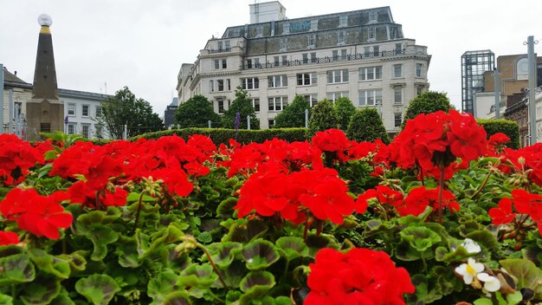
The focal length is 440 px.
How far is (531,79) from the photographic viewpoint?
45.8 ft

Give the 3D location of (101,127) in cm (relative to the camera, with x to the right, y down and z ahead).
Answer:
(-1935, -282, 5041)

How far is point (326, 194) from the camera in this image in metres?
1.42

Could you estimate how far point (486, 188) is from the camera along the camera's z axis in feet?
9.09

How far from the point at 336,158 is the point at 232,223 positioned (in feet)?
6.24

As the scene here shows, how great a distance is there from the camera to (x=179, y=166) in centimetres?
264

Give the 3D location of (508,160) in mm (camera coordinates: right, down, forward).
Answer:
(1501, 52, 2785)

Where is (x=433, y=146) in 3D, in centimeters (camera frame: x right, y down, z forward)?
(65, -2, 175)

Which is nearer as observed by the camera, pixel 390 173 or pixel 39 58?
pixel 390 173

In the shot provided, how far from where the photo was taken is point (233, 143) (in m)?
5.13

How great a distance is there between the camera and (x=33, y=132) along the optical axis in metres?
15.2

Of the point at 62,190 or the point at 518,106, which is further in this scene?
the point at 518,106

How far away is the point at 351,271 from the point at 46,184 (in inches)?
98.5

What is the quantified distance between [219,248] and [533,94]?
15119mm

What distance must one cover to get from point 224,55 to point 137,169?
61078mm

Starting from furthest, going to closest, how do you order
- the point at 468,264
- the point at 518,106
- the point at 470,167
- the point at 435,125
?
the point at 518,106
the point at 470,167
the point at 435,125
the point at 468,264

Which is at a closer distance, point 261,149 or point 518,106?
point 261,149

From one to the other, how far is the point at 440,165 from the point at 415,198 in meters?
0.23

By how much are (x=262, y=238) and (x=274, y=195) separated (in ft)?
0.63

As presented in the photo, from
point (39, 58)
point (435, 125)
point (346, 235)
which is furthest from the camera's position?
point (39, 58)

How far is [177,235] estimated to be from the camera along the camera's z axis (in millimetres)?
1646

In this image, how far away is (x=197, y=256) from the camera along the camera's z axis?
2.21m

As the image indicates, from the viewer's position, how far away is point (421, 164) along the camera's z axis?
6.08ft
